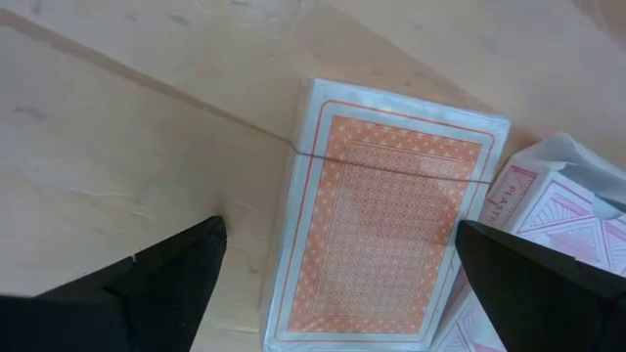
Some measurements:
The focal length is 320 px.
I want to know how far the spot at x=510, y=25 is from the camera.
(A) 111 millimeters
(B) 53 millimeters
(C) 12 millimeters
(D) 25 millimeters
(A) 111 millimeters
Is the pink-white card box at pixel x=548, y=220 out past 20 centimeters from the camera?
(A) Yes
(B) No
(B) No
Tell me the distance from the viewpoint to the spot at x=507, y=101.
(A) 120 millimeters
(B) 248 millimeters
(A) 120 millimeters
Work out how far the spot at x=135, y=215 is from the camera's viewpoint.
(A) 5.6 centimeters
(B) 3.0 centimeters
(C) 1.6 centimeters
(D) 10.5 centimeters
(D) 10.5 centimeters
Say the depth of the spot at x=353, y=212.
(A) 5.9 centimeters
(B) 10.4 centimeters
(B) 10.4 centimeters
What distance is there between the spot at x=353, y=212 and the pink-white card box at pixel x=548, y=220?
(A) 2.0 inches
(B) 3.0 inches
(B) 3.0 inches
